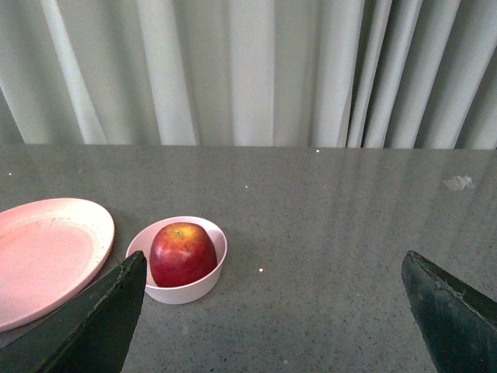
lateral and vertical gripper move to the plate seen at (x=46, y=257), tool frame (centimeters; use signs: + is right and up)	(-29.1, -22.5)
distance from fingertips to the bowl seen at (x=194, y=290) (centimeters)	27.7
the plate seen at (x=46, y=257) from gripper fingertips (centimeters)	44.2
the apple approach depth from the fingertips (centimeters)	18.3
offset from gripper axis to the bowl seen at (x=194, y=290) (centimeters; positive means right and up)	(-7.0, -20.5)
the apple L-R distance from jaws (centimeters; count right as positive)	-8.1
